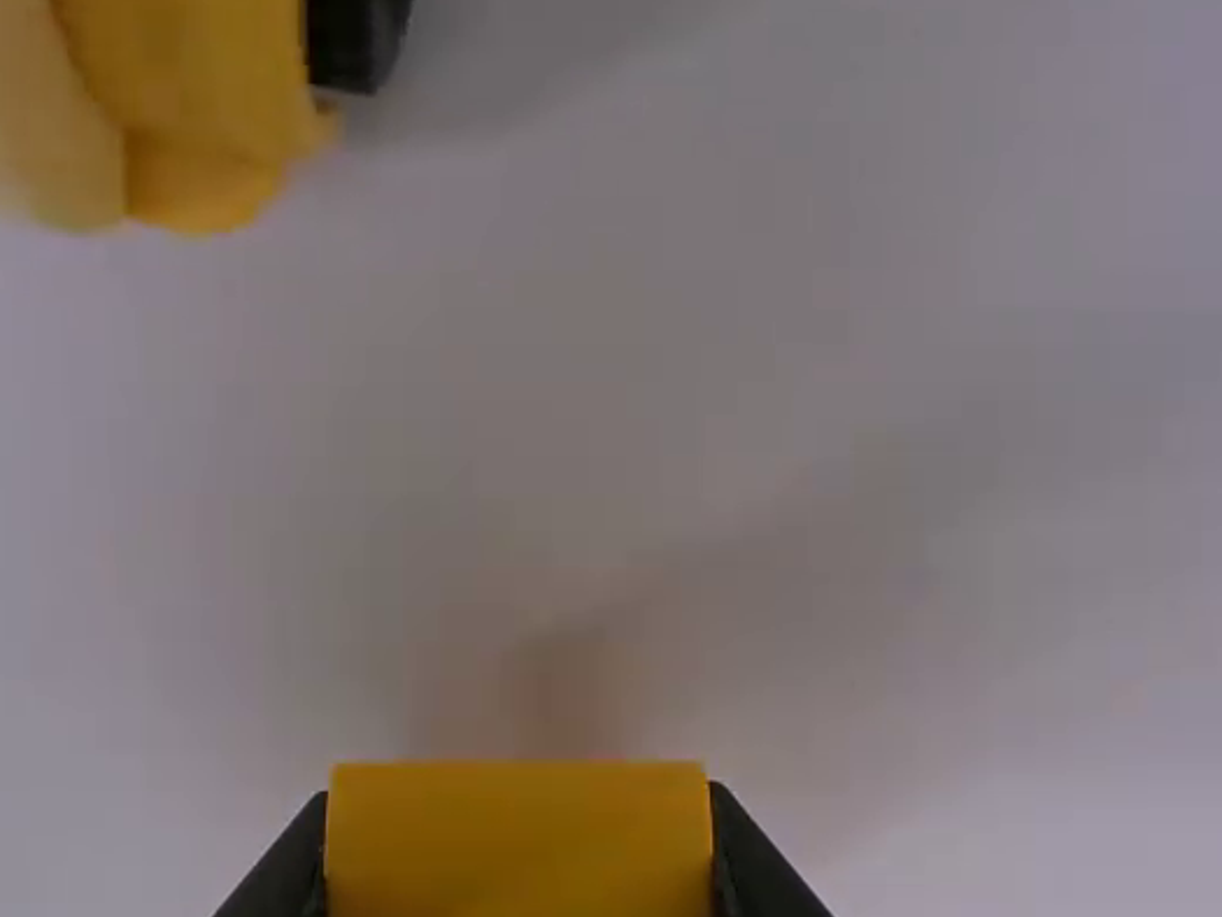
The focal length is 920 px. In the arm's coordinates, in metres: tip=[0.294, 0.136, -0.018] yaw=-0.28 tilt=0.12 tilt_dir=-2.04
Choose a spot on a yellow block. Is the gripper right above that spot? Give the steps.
Yellow block: at (520, 890)
Where the gripper would land: (527, 698)
Error right in the image ≈ 0.000 m
Error up in the image ≈ 0.016 m (as if seen from straight overhead; perspective puts the point's pixel below the landing spot)
Image right, in the arm's axes = (cos(yaw), sin(yaw)) = (cos(-0.28), sin(-0.28)) = (0.961, -0.276)
Image up, in the arm's axes = (-sin(yaw), cos(yaw)) = (0.276, 0.961)
Move = error right · image right + error up · image up = 0.000 · (0.961, -0.276) + 0.016 · (0.276, 0.961) = (0.004, 0.015) m
Goal = tip + move = (0.294, 0.136) + (0.004, 0.015) = (0.298, 0.151) m
Length of the move = √(0.004² + 0.015²) = 0.016 m
Lined up (within 0.02 m)? 0.016 < 0.02, so yes
